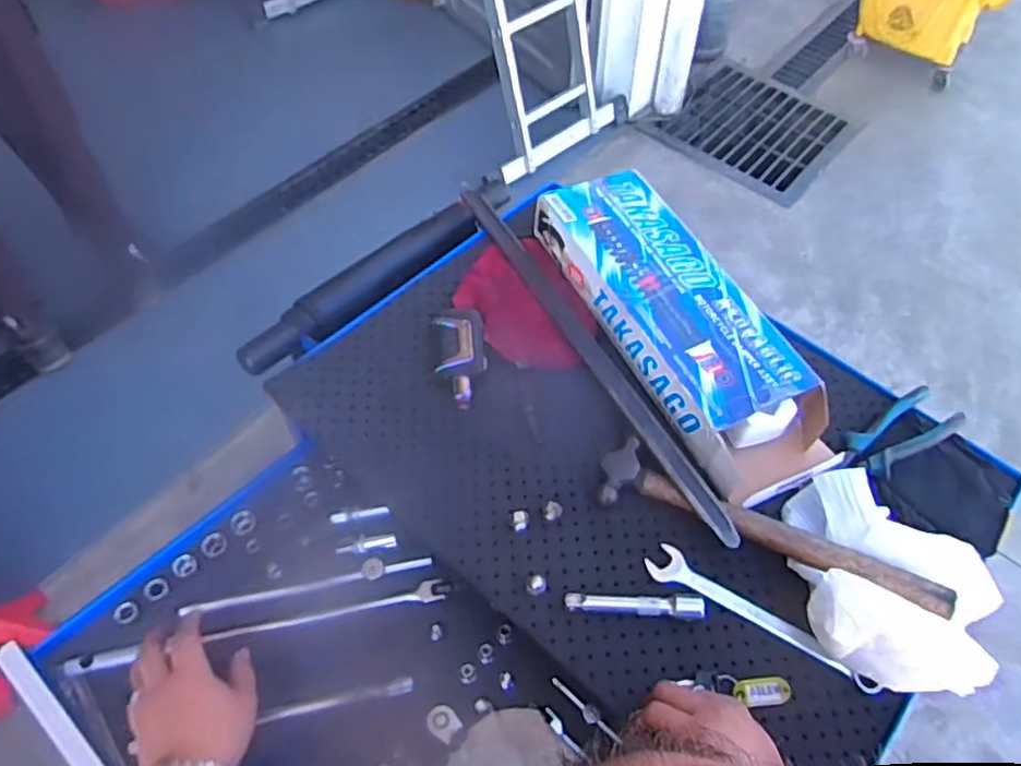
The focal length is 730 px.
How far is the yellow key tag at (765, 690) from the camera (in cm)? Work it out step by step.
Opposite edges: (733, 695), (791, 689)
Actual size across the line of sight ≈ 5.0 cm
Size in pixels = √((791 - 733)² + (695 - 689)²) = 58 px
Distance = focal length × actual size / size in pixels = 730 × 5.0 / 58 = 62.9 cm
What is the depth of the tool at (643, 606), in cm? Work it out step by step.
Opposite edges: (564, 605), (706, 607)
Actual size across the line of sight ≈ 12.9 cm
Size in pixels = √((706 - 564)² + (607 - 605)²) = 142 px
Distance = focal length × actual size / size in pixels = 730 × 12.9 / 142 = 66.3 cm
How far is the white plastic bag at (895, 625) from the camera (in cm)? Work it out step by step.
Opposite edges: (781, 514), (998, 669)
Actual size across the line of sight ≈ 23.8 cm
Size in pixels = √((998 - 781)² + (669 - 514)²) = 267 px
Distance = focal length × actual size / size in pixels = 730 × 23.8 / 267 = 65.1 cm
